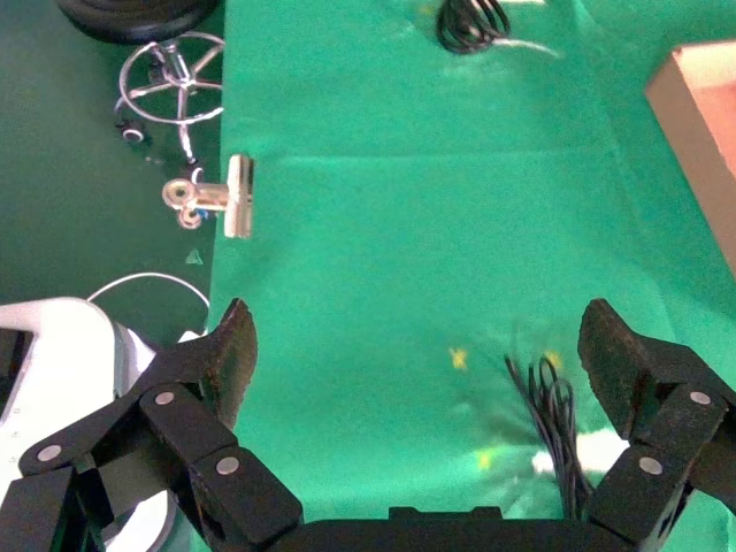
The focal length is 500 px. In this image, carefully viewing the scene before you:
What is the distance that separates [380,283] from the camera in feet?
1.200

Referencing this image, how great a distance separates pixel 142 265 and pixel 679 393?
4.002ft

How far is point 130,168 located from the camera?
1.268 meters

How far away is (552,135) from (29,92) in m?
1.458

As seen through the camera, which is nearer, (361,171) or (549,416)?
(549,416)

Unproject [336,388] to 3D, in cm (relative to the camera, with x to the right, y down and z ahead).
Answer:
(-2.1, 7.5, 33.4)

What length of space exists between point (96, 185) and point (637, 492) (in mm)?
1394

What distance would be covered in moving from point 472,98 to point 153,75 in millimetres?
1113

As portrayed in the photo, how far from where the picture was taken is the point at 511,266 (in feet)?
1.229

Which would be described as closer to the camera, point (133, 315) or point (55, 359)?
point (55, 359)

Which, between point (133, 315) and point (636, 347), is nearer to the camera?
point (636, 347)

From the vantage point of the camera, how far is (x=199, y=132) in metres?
1.277

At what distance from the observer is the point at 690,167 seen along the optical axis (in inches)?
15.81

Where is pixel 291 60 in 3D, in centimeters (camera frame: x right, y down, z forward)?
(-6.7, -19.1, 44.8)

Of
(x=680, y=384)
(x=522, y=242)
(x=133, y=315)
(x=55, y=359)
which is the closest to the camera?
(x=680, y=384)

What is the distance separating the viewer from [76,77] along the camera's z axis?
1379 mm

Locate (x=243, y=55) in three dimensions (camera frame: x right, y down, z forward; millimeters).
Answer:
(-110, -195, 448)

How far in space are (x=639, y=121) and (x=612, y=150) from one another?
0.045 metres

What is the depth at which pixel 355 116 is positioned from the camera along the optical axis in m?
0.426

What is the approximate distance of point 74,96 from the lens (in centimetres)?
135.6

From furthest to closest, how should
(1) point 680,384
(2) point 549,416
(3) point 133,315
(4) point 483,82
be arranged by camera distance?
(3) point 133,315 > (4) point 483,82 > (2) point 549,416 > (1) point 680,384

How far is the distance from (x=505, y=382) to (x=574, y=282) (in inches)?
3.80

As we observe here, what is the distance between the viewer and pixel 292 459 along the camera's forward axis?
0.315 meters
